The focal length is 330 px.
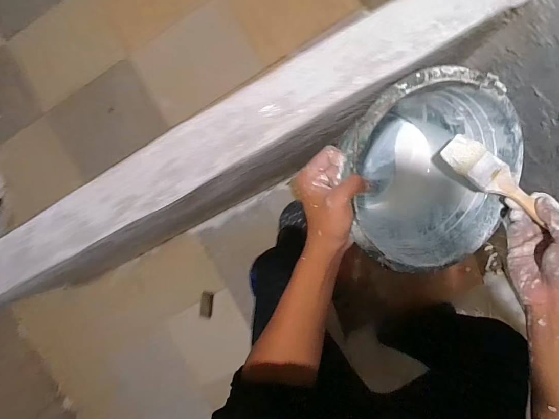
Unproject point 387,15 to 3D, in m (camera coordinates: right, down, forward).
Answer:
(0.158, -0.282, 0.471)

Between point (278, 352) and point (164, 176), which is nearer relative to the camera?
point (278, 352)

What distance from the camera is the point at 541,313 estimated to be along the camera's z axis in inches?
14.80

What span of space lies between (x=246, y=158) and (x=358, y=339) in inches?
33.45

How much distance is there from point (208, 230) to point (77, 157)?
21.28 inches

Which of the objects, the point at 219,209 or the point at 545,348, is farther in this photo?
the point at 219,209

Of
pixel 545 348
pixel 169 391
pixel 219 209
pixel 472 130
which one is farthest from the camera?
pixel 169 391

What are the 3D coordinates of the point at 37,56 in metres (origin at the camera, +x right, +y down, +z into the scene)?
(-0.858, -0.546, 1.226)

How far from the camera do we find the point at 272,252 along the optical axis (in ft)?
2.626

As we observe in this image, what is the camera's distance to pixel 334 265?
413 mm

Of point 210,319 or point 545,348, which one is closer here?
point 545,348

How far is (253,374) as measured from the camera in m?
0.430

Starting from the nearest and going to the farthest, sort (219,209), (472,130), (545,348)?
(545,348) < (472,130) < (219,209)

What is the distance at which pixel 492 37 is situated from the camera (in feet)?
1.822

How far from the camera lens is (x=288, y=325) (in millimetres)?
414

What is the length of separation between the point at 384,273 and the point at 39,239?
95.9cm

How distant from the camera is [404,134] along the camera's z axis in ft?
1.823

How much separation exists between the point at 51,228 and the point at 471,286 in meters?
1.135

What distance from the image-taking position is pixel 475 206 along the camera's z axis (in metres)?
0.474

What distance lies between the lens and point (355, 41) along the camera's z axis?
1.566 ft

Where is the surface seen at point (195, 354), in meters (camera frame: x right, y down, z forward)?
(-0.332, 0.584, 1.349)

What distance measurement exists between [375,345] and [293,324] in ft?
2.732

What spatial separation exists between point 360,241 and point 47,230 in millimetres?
573
